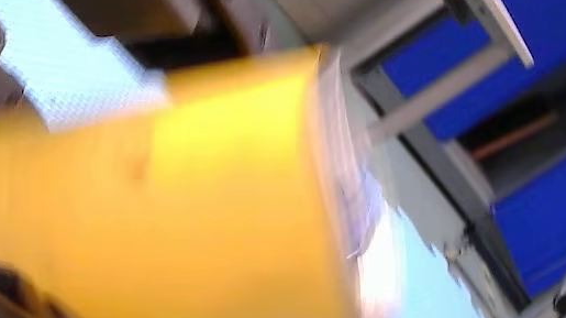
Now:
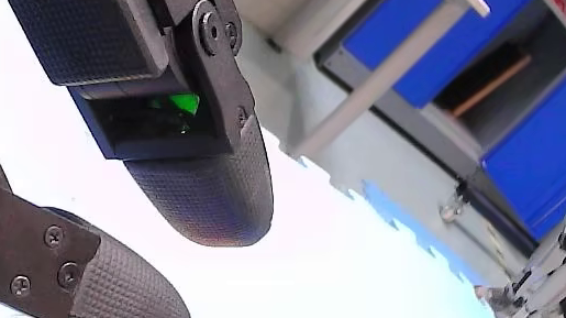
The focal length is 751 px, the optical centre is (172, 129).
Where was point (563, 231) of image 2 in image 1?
[558, 294]
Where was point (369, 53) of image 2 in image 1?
[406, 79]
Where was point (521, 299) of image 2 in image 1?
out of view
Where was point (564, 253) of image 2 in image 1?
[556, 315]
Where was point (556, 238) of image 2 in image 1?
[551, 298]
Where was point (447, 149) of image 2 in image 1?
[462, 188]
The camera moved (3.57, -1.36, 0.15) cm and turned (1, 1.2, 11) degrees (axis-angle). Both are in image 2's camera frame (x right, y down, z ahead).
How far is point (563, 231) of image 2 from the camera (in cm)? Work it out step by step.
Same point in image 1: (558, 294)
Lens distortion: too large to triangulate
Depth by eye ≈ 225.3 cm
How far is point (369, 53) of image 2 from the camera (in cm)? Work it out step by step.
Same point in image 1: (406, 79)
Lens distortion: too large to triangulate
Depth by eye ≈ 285.8 cm
